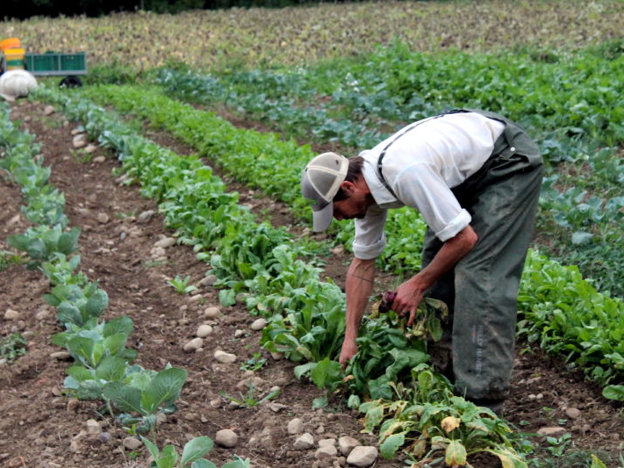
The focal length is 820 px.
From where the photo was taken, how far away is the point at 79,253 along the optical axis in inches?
250

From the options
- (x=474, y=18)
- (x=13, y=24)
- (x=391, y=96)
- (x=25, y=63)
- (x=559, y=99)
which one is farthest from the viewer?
(x=13, y=24)

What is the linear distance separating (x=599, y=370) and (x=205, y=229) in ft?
10.8

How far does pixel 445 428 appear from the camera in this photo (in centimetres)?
335

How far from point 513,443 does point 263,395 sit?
4.19 ft

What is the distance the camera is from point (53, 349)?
4.61 metres

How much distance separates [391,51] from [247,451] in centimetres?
1115

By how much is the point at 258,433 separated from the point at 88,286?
58.4 inches

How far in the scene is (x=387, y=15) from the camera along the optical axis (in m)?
21.7

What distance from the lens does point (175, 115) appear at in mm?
11153

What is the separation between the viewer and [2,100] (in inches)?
560

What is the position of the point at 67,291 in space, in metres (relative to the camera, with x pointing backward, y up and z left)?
(-4.56, -0.32, 1.36)

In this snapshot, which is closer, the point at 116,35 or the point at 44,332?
the point at 44,332

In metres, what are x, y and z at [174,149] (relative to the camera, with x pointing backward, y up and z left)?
(-10.13, 1.04, 1.70)

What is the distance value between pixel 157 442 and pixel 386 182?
1506 millimetres

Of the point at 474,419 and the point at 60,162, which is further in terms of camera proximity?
the point at 60,162

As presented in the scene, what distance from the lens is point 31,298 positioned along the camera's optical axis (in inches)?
213

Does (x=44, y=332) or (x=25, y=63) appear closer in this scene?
(x=44, y=332)

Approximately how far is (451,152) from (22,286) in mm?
3401

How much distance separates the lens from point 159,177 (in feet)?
25.5

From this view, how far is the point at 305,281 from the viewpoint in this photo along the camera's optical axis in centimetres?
504

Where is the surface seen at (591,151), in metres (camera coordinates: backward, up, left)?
(-7.12, 0.71, -2.43)

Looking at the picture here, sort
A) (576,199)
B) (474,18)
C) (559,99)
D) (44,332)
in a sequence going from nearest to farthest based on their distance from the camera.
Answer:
(44,332), (576,199), (559,99), (474,18)
